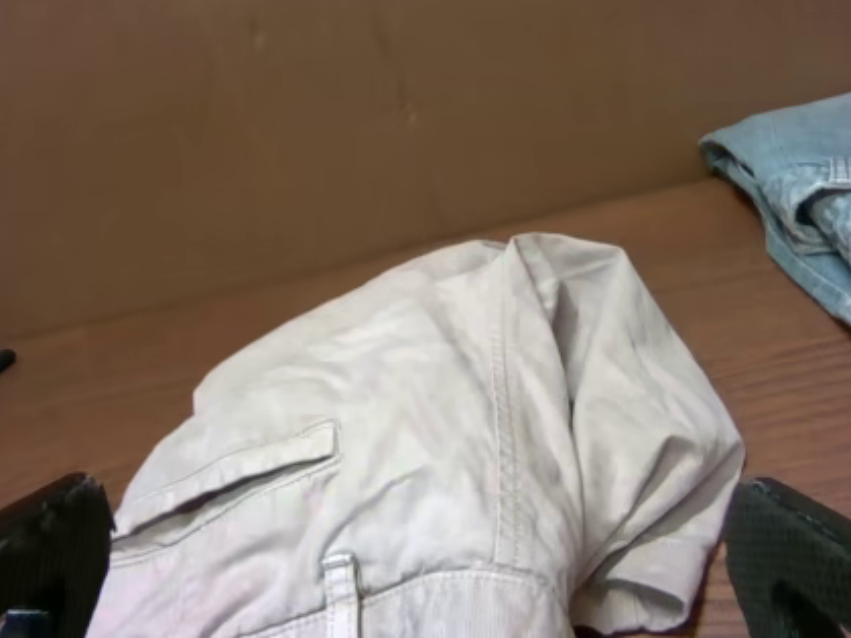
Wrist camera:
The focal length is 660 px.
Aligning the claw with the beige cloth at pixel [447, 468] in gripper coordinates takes 0.4 inches to the right and 3.8 inches down.
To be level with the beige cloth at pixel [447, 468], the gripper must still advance 4.6 inches.
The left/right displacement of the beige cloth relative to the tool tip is 0.4 inches to the right.
